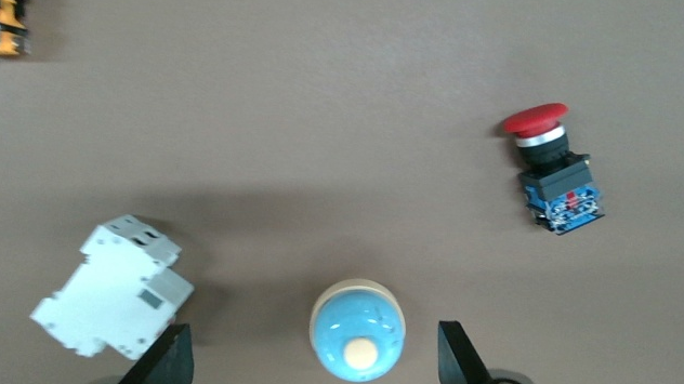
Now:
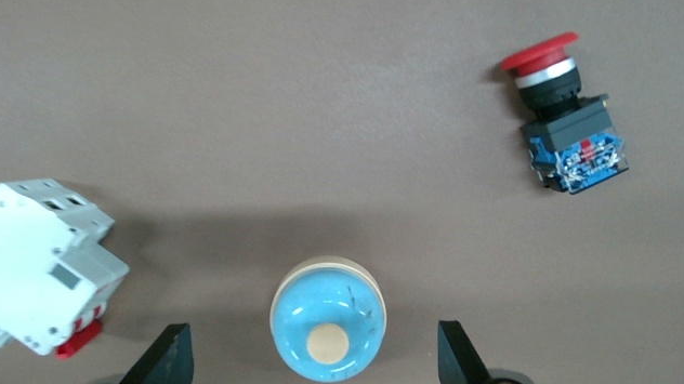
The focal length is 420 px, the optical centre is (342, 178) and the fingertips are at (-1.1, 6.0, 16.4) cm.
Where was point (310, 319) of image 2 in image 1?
[346, 333]
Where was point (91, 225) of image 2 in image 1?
[167, 255]
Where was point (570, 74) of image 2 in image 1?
[560, 139]
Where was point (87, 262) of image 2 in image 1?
[166, 286]
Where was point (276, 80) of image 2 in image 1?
[315, 130]
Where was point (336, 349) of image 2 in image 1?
[366, 358]
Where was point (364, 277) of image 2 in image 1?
[387, 297]
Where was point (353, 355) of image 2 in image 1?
[380, 361]
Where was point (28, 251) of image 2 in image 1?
[122, 279]
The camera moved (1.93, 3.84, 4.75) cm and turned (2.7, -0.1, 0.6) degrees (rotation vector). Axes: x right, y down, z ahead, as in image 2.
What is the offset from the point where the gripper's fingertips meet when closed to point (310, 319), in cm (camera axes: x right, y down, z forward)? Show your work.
In image 1: (346, 333)
Lens distortion: small
Without the rotation = (346, 333) rotated by (-2.7, 0.1, -0.6) degrees = (349, 356)
Disparity in x = 349 - 310 = 39 px
Pixels from centre = 349 - 342 = 7 px
Depth = (focal length * move right - pixels from centre * move ahead) / disparity = (420 * 1.93 - 7 * 4.75) / 39 = (810.6 - 33.25) / 39 = 777.35 / 39 = 19.9 cm
Right of the camera = (x - centre x) * depth / focal length = (310 - 342) * 19.9 / 420 = -1.5 cm
Down from the camera = (y - centre y) * depth / focal length = (319 - 178) * 19.9 / 420 = 6.7 cm
From the fingertips = (right, down, depth) - fingertips = (-1.5, 6.7, 19.9) - (-1.1, 6.0, 16.4) = (-0.4, 0.7, 3.5) cm
Would the fingertips close on that exact spot? no
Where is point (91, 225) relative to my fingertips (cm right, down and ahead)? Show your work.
In image 1: (167, 255)
Lens distortion: small
Without the rotation = (167, 255) rotated by (-2.7, 0.1, -0.6) degrees = (167, 277)
Disparity in x = 167 - 91 = 76 px
Pixels from centre = 167 - 342 = -175 px
Depth = (focal length * move right - pixels from centre * move ahead) / disparity = (420 * 1.93 - (-175) * 4.75) / 76 = (810.6 - (-831.25)) / 76 = 1641.85 / 76 = 21.6 cm
Right of the camera = (x - centre x) * depth / focal length = (91 - 342) * 21.6 / 420 = -12.9 cm
Down from the camera = (y - centre y) * depth / focal length = (225 - 178) * 21.6 / 420 = 2.4 cm
From the fingertips = (right, down, depth) - fingertips = (-12.9, 2.4, 21.6) - (-1.1, 6.0, 16.4) = (-11.8, -3.6, 5.2) cm
Would the fingertips close on that exact spot? no
